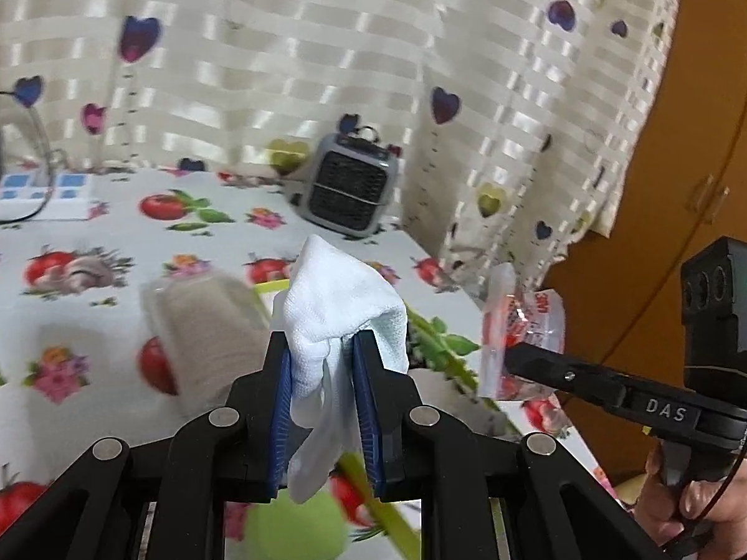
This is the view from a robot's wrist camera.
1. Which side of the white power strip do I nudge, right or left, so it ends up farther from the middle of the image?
right
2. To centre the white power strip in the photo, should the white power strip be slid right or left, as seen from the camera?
right
